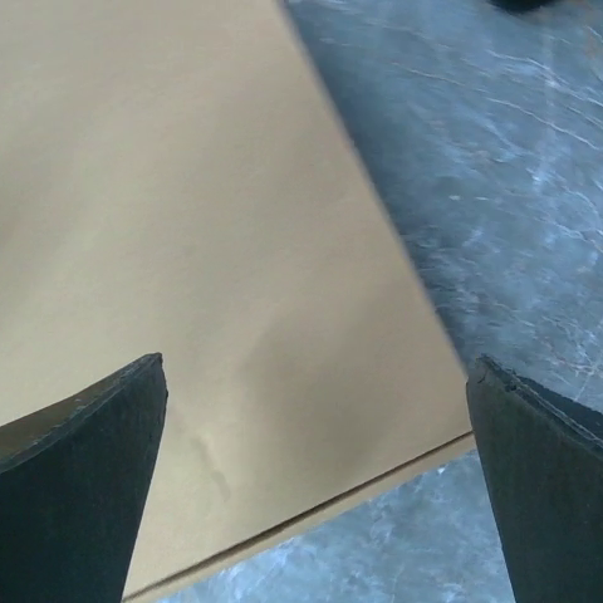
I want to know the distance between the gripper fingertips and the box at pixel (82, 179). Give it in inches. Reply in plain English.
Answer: Straight-line range from the fingertips to the box at pixel (82, 179): 4.6 in.
